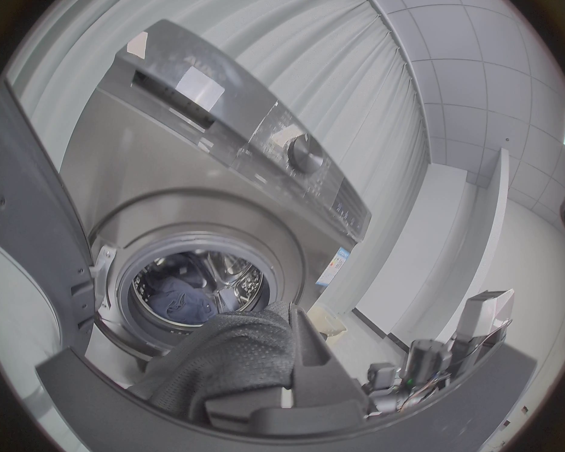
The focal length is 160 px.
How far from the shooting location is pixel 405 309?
5.589 feet

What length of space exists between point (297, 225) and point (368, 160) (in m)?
1.06

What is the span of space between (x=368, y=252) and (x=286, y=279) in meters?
1.48

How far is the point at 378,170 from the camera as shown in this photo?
1.12 m

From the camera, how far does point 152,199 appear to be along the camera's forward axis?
0.16 metres

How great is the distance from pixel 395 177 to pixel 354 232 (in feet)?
4.83

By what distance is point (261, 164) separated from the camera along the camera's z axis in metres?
0.20

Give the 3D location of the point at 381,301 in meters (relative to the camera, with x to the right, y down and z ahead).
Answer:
(1.450, 1.112, 1.943)

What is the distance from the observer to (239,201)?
22.1cm

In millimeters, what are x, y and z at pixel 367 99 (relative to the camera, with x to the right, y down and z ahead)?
(606, -896, 831)

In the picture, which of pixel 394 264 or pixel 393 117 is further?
pixel 394 264

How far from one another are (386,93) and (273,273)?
1.64 m

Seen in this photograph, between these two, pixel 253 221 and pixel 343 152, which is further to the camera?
pixel 343 152

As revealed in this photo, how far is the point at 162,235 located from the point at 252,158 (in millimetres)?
165

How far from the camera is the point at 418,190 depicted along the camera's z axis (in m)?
2.06

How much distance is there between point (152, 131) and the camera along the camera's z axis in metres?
0.13

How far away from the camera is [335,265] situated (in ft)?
1.31

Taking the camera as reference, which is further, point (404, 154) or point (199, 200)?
point (404, 154)

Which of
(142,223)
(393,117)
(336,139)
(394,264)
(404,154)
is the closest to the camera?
(142,223)

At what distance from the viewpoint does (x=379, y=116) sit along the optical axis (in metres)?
0.94

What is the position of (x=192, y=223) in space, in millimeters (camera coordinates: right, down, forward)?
(-128, -3, 204)

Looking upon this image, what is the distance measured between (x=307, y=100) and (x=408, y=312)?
274.9cm

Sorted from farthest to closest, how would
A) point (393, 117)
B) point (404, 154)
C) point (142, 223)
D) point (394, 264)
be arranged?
1. point (394, 264)
2. point (404, 154)
3. point (393, 117)
4. point (142, 223)
